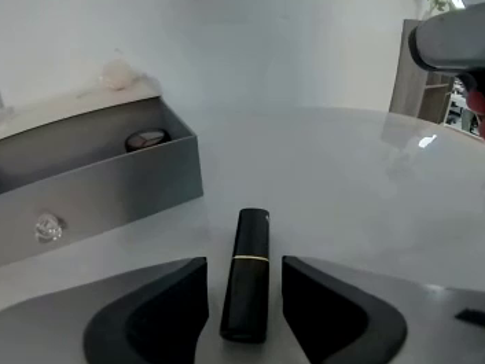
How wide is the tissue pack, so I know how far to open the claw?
not in this picture

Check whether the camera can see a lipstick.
yes

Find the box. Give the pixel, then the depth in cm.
(61,191), 10.2 centimeters

